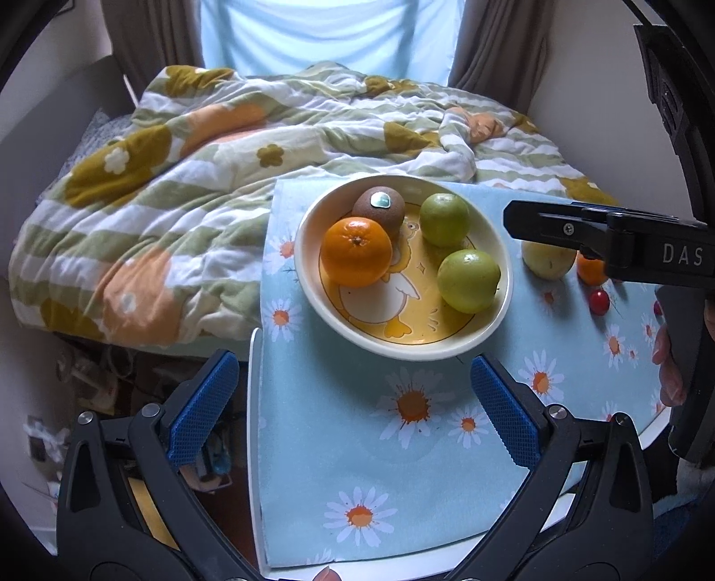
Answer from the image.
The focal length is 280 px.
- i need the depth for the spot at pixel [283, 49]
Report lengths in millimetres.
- approx. 1007mm
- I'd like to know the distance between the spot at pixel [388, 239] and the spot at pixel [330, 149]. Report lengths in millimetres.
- approx. 512mm
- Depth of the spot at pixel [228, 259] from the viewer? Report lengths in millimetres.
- approx. 442mm
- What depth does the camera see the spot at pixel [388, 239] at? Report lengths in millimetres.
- approx. 221mm
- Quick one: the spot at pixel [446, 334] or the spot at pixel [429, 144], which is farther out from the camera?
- the spot at pixel [429, 144]
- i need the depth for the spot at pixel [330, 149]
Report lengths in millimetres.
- approx. 640mm
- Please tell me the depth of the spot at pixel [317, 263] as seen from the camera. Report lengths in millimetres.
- approx. 245mm
